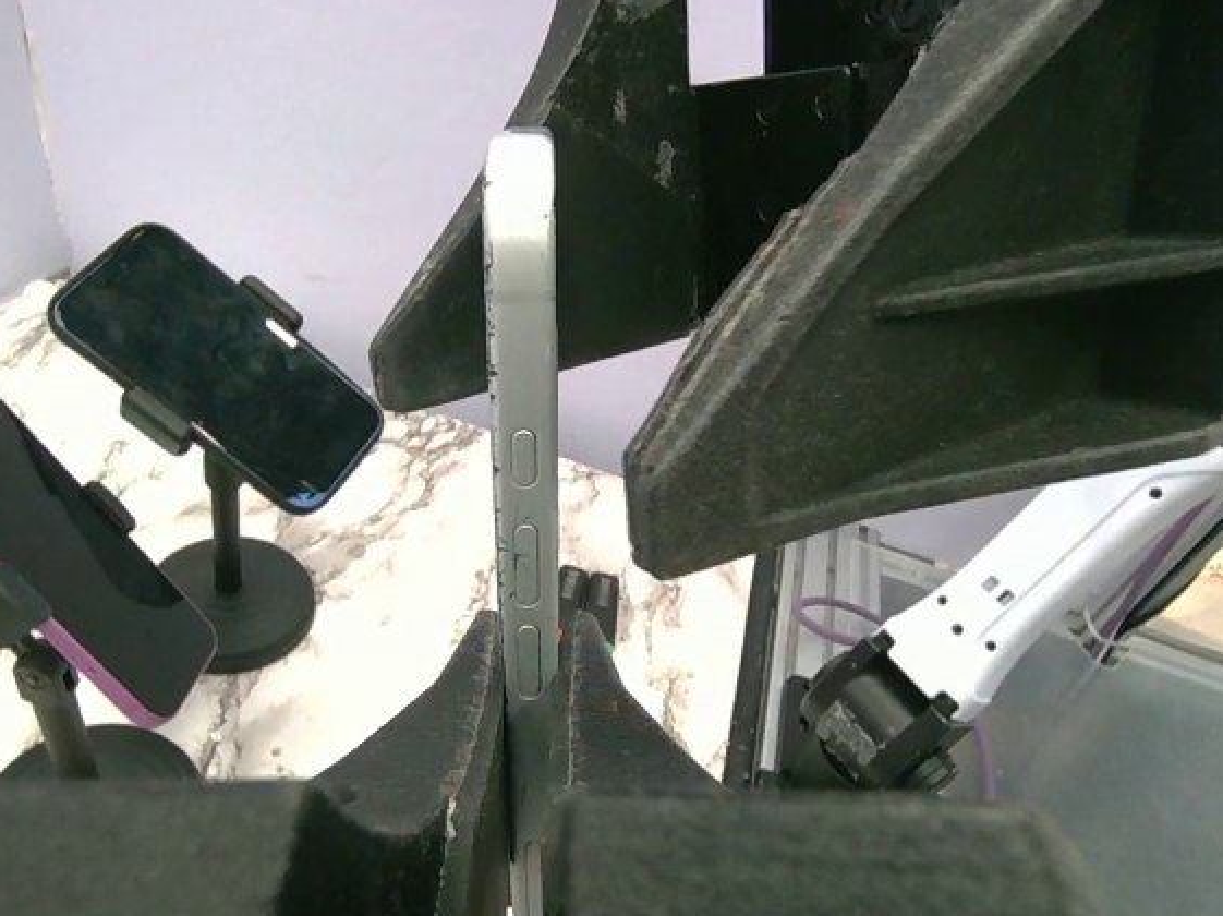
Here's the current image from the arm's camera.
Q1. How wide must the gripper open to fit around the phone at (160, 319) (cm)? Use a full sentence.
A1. The physical width of the phone at (160, 319) comes out to 7.1 centimetres.

